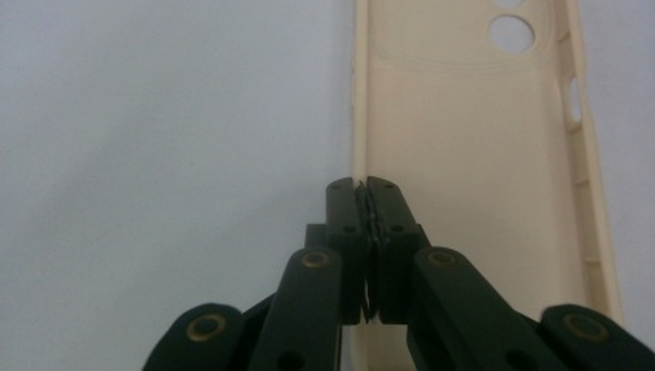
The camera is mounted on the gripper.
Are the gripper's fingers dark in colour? Yes, they're dark.
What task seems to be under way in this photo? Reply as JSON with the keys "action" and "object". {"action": "gripping the edge", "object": "cream phone case"}
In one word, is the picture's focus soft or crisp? Soft
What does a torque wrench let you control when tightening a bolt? It lets you control how much turning force is applied to the bolt.
Guess how far the case at (471, 155) is from the lens. Measure in metres. 0.101
Could you estimate how far pixel (632, 130) is from the camera? Measure in metres. 0.124
